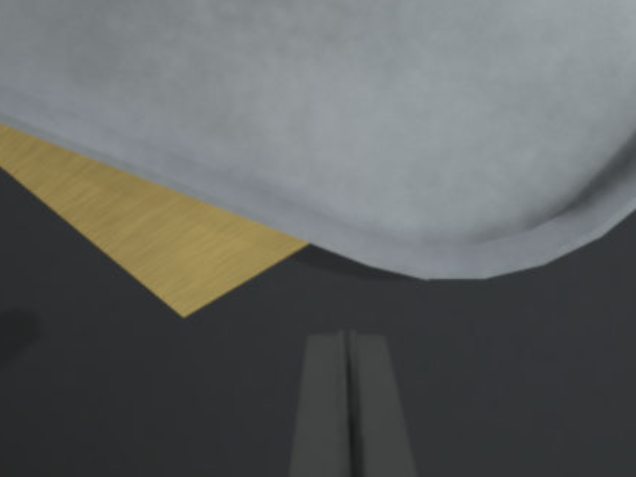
the depth at pixel 597,417? Give it in inches. Roughly is fine.
11 inches
Can you tell how far pixel 75,209 is from the camera? Give it in inches. Roughly is fine.
9 inches
Which object has the greater depth, pixel 174,8 or pixel 494,148?
pixel 494,148
Please tell me the depth of pixel 144,156 as seen from the camera. Give it in inches. Roughly is fine.
8 inches
